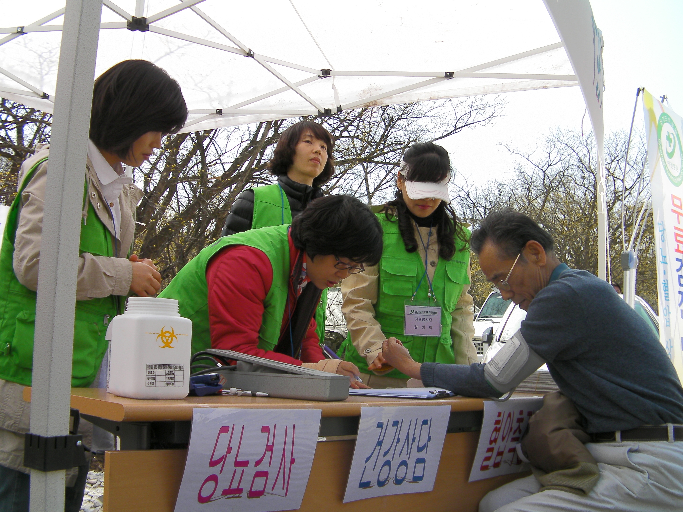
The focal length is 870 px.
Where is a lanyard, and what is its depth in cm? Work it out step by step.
Pixel: (426, 257)
Edges: (416, 222), (427, 296)
Span in the image = sqrt((427 - 416)**2 + (296 - 222)**2) = 75 px
Actual span ~ 21.7 cm
Distance = focal length * actual span / span in the image = 870 * 21.7 / 75 = 251.7 cm
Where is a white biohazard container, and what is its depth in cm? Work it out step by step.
Pixel: (149, 350)
Edges: (148, 398), (151, 297)
Span in the image = sqrt((151 - 148)**2 + (398 - 297)**2) = 101 px
Actual span ~ 17.5 cm
Distance = focal length * actual span / span in the image = 870 * 17.5 / 101 = 150.7 cm
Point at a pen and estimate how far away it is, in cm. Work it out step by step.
Pixel: (337, 357)
Edges: (322, 345), (362, 382)
Span in the image = sqrt((362 - 322)**2 + (382 - 345)**2) = 54 px
Actual span ~ 14.7 cm
Distance = focal length * actual span / span in the image = 870 * 14.7 / 54 = 236.8 cm
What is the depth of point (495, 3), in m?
3.208
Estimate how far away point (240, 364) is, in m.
1.757
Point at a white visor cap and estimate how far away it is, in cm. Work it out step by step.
Pixel: (427, 190)
Edges: (406, 188), (447, 191)
Span in the image = sqrt((447 - 406)**2 + (191 - 188)**2) = 41 px
Actual span ~ 12.2 cm
Distance = focal length * actual span / span in the image = 870 * 12.2 / 41 = 258.9 cm
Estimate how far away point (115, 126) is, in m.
1.697
